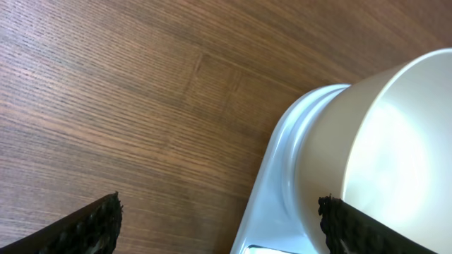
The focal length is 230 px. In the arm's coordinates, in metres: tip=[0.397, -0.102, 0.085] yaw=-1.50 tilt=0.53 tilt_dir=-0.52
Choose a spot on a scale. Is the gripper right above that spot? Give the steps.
Scale: pixel (270, 233)
Spot straight below the gripper: (188, 166)
Gap right in the image ≈ 0.064 m
Gap up in the image ≈ -0.056 m
Image right, in the arm's axes = (cos(yaw), sin(yaw)) = (cos(-1.50), sin(-1.50)) = (0.071, -0.997)
Image up, in the arm's axes = (-sin(yaw), cos(yaw)) = (0.997, 0.071)
Move = gap right × image right + gap up × image up = 0.064 × (0.071, -0.997) + (-0.056) × (0.997, 0.071) = (-0.051, -0.068) m
Goal = tip + move = (0.397, -0.102) + (-0.051, -0.068) = (0.346, -0.170) m
Length of the move = √((-0.051)² + (-0.068)²) = 0.085 m
Lined up (within 0.02 m)? 0.085 ≥ 0.02, so no
